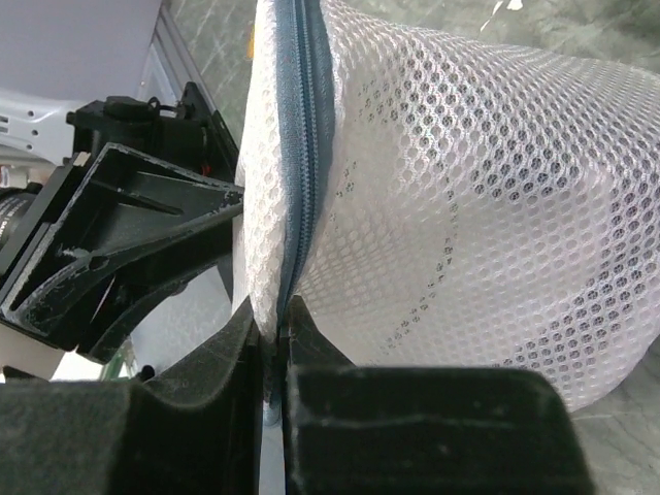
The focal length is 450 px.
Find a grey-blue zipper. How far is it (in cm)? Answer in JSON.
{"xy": [304, 64], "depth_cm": 10.9}
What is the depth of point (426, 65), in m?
0.13
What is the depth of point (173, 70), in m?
0.65
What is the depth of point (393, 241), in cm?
13.7
